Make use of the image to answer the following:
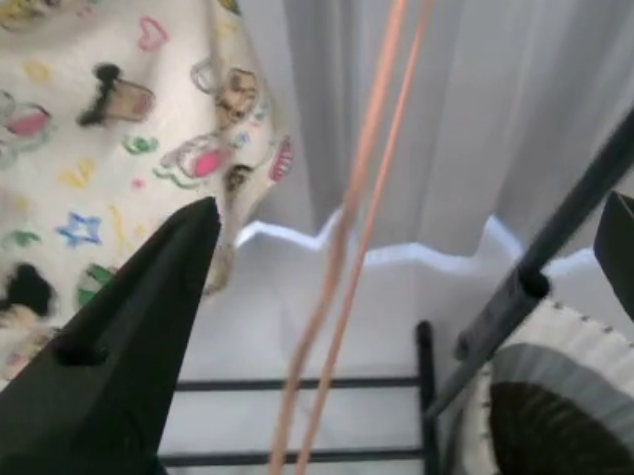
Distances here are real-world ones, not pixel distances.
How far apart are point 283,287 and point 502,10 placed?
29.43 inches

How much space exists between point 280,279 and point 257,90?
779mm

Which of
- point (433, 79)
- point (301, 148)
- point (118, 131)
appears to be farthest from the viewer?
point (301, 148)

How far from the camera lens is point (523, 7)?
66.8cm

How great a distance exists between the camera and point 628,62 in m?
0.736

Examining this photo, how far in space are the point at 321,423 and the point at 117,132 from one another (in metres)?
0.856

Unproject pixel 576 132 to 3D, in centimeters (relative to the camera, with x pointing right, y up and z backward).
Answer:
(48.7, 19.6, -89.7)

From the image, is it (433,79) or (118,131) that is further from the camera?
(433,79)

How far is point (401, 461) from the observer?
1.026m

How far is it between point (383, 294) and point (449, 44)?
23.65 inches

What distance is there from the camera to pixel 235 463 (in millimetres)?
1050

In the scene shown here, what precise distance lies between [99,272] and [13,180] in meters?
0.099

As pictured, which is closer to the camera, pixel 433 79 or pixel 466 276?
pixel 433 79

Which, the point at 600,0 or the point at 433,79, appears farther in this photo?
the point at 433,79

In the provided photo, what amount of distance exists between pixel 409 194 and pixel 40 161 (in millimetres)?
889

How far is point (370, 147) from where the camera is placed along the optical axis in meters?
0.940

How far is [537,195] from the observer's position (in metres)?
1.088

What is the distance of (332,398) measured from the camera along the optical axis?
108.9cm

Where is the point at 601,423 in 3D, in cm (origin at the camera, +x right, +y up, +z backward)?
(51.9, -34.1, -87.6)

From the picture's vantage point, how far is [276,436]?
105.9 cm

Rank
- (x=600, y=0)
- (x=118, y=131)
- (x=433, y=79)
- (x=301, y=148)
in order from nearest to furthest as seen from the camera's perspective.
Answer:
(x=118, y=131)
(x=600, y=0)
(x=433, y=79)
(x=301, y=148)

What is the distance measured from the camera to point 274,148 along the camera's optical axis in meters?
0.515

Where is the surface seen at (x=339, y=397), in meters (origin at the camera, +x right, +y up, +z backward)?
(0.051, -0.338, -1.088)
